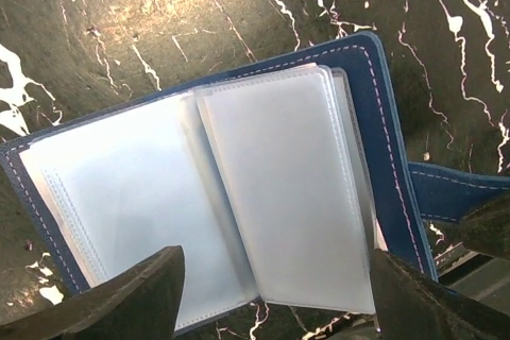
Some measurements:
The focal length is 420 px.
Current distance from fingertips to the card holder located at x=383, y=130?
0.059 m

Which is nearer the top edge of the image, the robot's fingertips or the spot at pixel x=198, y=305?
the robot's fingertips

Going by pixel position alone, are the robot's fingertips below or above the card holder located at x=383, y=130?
below

